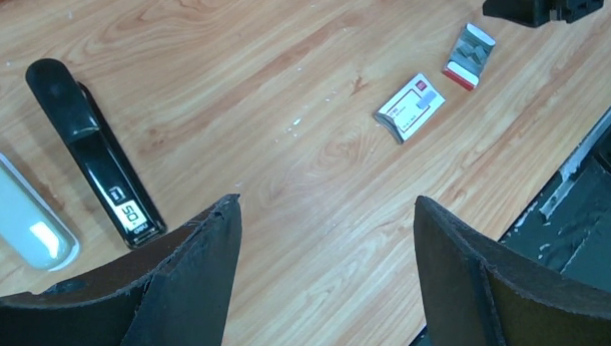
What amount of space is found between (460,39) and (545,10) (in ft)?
0.359

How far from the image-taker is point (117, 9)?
0.394 metres

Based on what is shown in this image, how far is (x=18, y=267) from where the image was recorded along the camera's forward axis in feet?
1.084

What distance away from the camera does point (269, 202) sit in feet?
1.242

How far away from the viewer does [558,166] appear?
0.448 m

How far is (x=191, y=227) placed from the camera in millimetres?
113

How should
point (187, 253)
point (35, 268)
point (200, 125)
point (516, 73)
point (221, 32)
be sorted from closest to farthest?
1. point (187, 253)
2. point (35, 268)
3. point (200, 125)
4. point (221, 32)
5. point (516, 73)

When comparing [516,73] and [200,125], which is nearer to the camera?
[200,125]

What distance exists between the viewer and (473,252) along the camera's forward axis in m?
0.094

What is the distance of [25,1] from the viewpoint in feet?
1.241

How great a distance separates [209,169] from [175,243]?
280mm

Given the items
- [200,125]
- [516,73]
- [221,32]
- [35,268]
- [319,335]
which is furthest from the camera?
[516,73]

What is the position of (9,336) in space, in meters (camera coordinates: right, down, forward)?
(-0.031, 0.017, 0.047)

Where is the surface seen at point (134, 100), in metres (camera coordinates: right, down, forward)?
(-0.146, -0.062, 0.377)

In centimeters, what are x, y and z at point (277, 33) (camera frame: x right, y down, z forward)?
(-2.7, -13.7, 42.0)

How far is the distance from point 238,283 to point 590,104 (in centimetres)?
43.6

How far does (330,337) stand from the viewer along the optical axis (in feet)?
1.184

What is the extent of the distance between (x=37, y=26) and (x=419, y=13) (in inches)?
14.47

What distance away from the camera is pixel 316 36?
16.85 inches

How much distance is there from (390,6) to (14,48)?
35.4 centimetres

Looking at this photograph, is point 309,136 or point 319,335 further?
point 309,136

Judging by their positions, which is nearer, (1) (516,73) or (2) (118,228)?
(2) (118,228)

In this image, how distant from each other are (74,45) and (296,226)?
0.247 m
